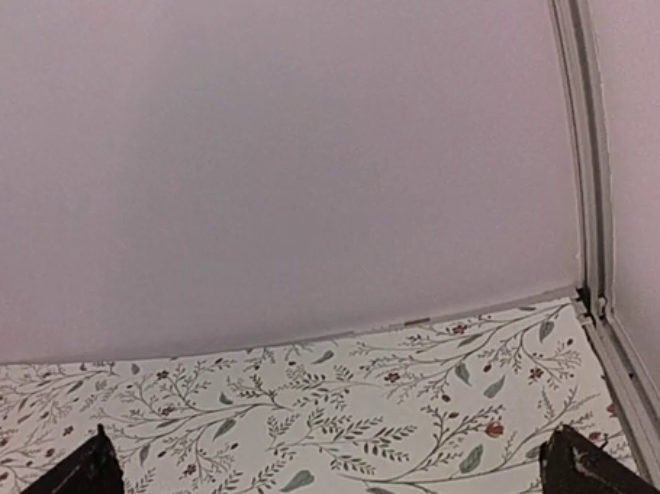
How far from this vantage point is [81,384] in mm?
622

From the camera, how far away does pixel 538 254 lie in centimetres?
51.7

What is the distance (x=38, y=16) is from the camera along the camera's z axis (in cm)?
44.8

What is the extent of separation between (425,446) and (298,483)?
11.4 cm

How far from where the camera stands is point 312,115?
47.2 cm

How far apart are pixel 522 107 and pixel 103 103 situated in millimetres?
442

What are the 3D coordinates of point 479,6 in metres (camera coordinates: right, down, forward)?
(0.139, -0.220, 0.405)

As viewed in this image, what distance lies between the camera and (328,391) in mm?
495

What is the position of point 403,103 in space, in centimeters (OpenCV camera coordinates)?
(7.1, -13.7, 45.7)

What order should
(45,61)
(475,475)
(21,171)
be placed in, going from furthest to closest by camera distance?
(21,171), (45,61), (475,475)

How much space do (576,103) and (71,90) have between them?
21.11 inches

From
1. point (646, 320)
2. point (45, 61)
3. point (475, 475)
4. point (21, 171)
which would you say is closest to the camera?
point (475, 475)

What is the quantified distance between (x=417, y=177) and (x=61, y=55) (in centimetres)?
41.4

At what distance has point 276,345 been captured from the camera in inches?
24.19

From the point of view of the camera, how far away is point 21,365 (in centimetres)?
70.9

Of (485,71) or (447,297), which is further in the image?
(447,297)

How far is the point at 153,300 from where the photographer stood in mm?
610

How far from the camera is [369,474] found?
0.389m

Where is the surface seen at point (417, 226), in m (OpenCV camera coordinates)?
(0.092, -0.021, 0.517)

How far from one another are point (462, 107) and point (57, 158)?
466mm

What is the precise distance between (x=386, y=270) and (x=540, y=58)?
0.909 ft

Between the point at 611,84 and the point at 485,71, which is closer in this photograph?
the point at 611,84

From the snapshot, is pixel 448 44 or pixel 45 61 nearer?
pixel 448 44
